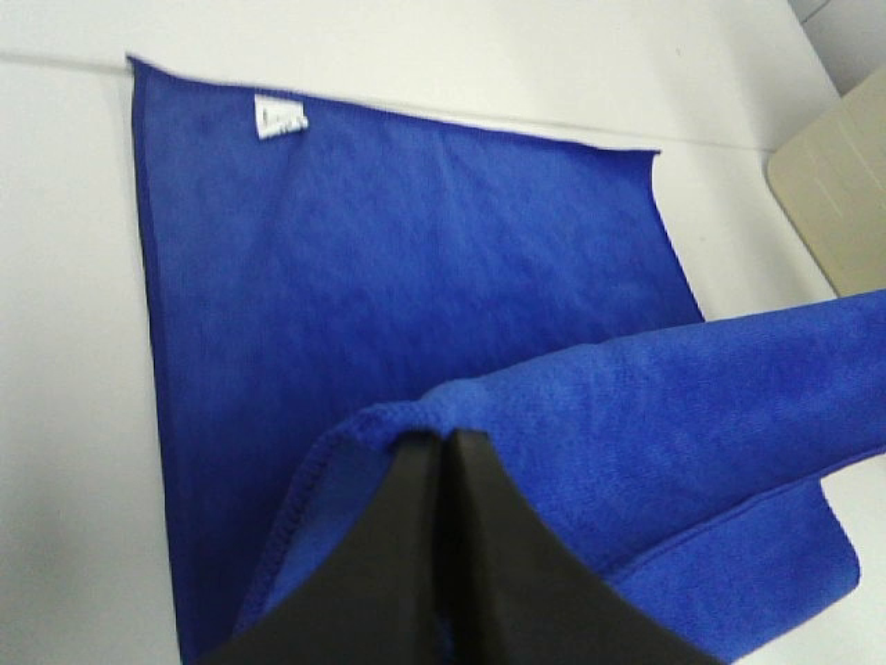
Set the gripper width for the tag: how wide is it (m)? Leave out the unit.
0.026
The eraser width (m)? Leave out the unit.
Not in this picture.
